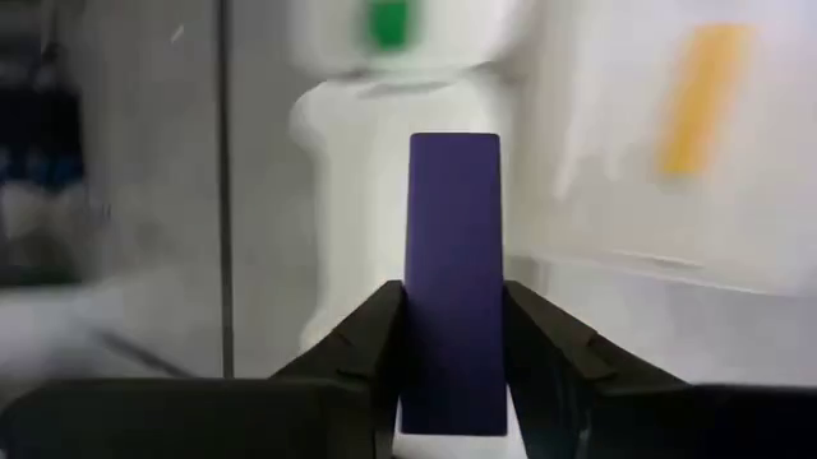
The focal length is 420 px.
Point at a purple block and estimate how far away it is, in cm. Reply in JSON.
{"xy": [452, 399], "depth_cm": 9.1}
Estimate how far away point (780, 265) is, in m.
0.23
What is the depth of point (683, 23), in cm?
23.3
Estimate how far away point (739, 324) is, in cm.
24.4
